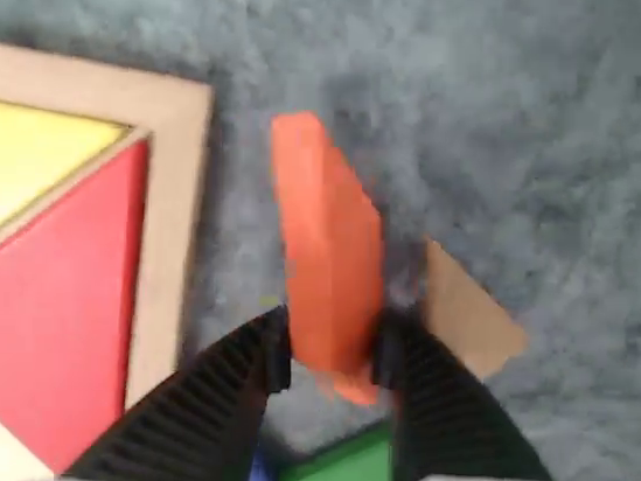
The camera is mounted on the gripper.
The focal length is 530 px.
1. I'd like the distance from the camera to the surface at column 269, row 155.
Roughly 11.4 cm.
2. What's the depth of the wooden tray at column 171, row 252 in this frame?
11.1 cm, roughly.
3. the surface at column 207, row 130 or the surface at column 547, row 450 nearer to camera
The surface at column 207, row 130 is in front.
